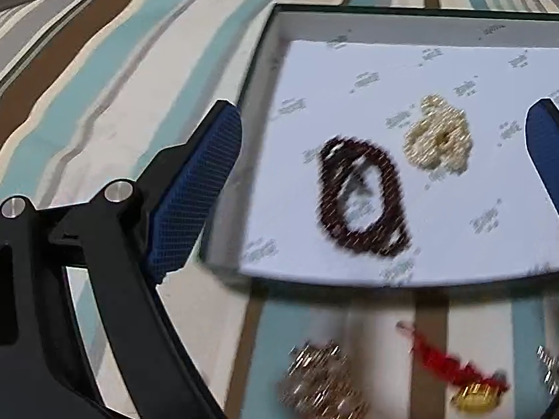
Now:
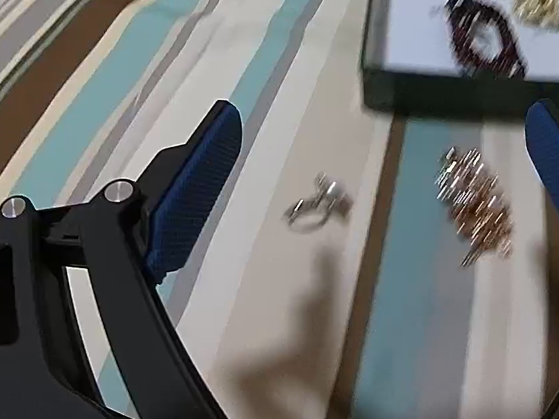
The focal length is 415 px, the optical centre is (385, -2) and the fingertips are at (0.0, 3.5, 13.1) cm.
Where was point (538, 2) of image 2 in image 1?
[435, 141]
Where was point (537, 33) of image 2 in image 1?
[434, 177]
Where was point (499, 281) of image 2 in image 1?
out of view
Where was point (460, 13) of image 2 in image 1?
[334, 166]
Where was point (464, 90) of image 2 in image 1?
[324, 287]
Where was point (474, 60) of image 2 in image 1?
[344, 230]
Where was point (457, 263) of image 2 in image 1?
out of view
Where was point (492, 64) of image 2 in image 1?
[366, 235]
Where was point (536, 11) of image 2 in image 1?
[432, 154]
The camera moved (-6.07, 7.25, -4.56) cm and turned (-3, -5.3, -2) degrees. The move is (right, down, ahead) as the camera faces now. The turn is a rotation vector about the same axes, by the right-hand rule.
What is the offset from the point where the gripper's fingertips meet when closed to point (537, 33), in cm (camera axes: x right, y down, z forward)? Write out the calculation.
In image 1: (434, 177)
Lens distortion: too large to triangulate
Depth ≈ 27.6 cm
Right of the camera ≈ 10.6 cm
Down from the camera ≈ 2.4 cm
From the fingertips = (right, down, depth) − fingertips = (10.6, 2.4, 27.6) − (0.0, 3.5, 13.1) = (10.6, -1.1, 14.5) cm
Between the fingers? no
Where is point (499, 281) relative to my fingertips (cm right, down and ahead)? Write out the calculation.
In image 1: out of view, so can't triangulate
Depth ≈ 14.1 cm
Right of the camera ≈ 4.8 cm
Down from the camera ≈ 12.0 cm
From the fingertips = (right, down, depth) − fingertips = (4.8, 12.0, 14.1) − (0.0, 3.5, 13.1) = (4.8, 8.5, 1.0) cm
Between the fingers? no
